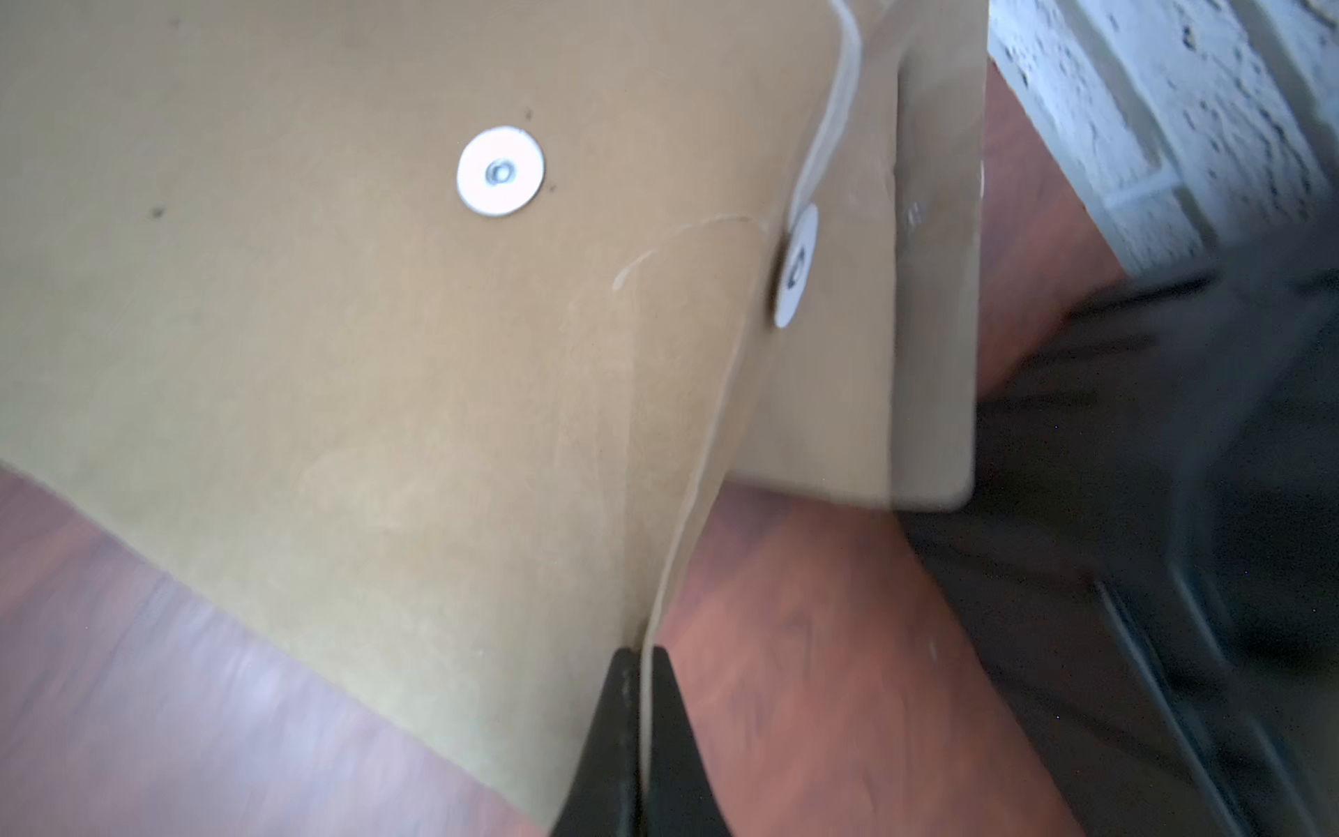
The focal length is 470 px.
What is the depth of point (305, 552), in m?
0.160
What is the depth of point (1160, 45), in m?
0.239
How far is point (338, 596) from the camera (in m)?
0.161
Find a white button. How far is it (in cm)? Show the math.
Pixel: (499, 172)
Edge pixels: (500, 127), (500, 215)
Apparent span = 215 - 127 = 88 px
Physical span: about 3.2 cm
Distance = focal length * physical span / apparent span = 470 * 3.2 / 88 = 17.1 cm
